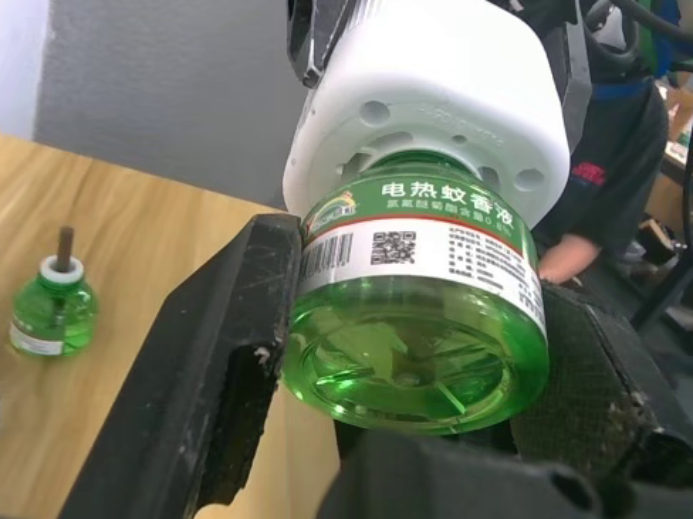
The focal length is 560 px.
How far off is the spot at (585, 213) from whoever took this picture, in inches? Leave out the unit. 36
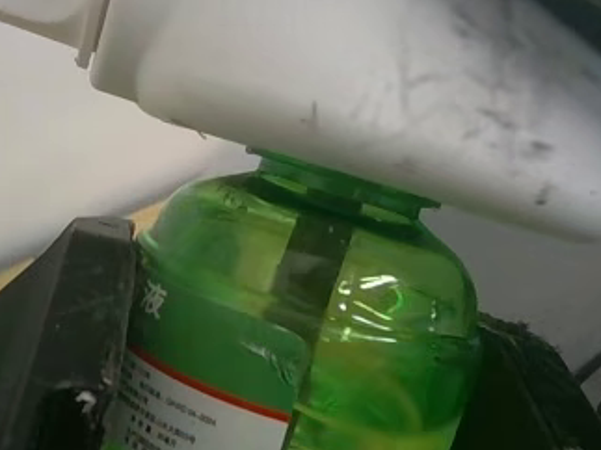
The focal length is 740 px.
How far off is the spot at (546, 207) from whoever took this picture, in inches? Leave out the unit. 3
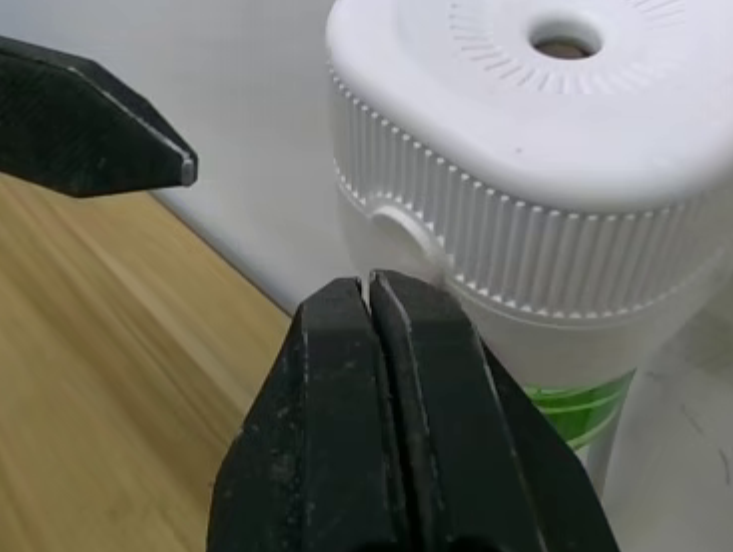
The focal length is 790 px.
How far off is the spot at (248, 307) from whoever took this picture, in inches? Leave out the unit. 17
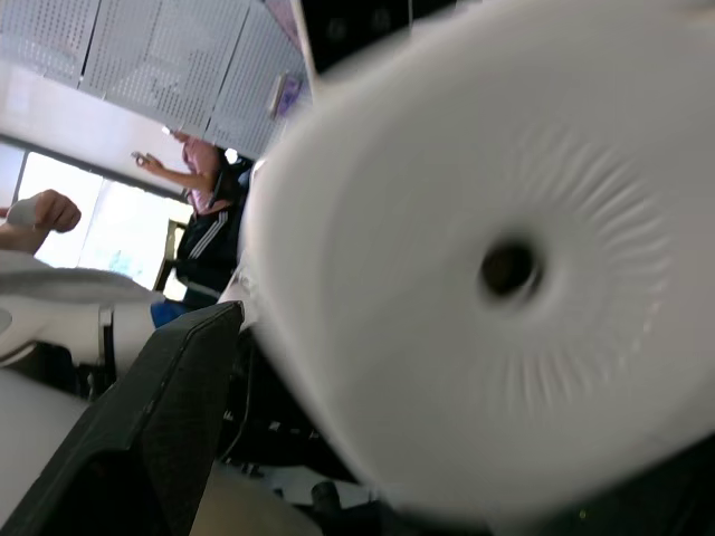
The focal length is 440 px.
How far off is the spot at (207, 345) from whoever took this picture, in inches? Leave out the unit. 3
